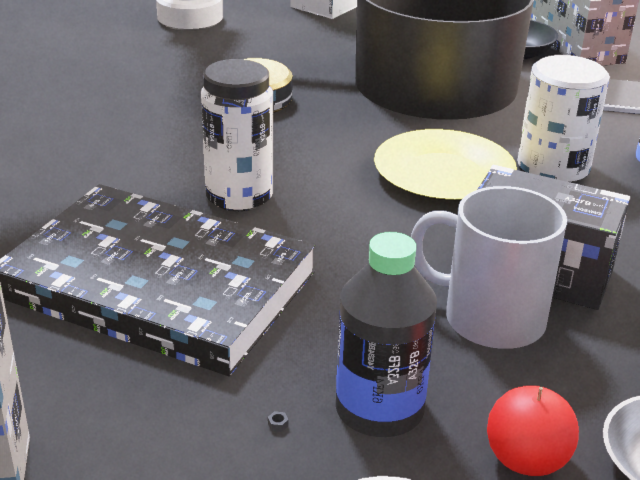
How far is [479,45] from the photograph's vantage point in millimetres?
1053

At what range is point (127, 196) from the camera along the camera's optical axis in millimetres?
890

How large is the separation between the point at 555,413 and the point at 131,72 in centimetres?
73.7

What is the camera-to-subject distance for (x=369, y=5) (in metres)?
1.078

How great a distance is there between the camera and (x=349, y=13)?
4.479 ft

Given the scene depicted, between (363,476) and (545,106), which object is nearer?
(363,476)

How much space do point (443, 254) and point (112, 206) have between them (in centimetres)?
29.8

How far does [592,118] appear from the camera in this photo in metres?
0.948

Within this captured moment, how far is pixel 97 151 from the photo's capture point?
3.339 feet

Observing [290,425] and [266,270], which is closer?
[290,425]

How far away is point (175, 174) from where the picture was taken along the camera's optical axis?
3.223 feet

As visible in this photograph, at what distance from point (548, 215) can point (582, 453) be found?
19.1 centimetres

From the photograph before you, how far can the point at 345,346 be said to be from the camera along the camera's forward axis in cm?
66.2

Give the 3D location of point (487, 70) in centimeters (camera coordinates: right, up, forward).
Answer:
(18.3, 18.5, 107.5)

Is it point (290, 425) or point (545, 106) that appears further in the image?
point (545, 106)

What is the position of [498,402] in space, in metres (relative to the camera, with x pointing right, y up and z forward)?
(0.119, -0.108, 0.655)

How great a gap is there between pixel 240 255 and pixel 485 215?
20.4cm
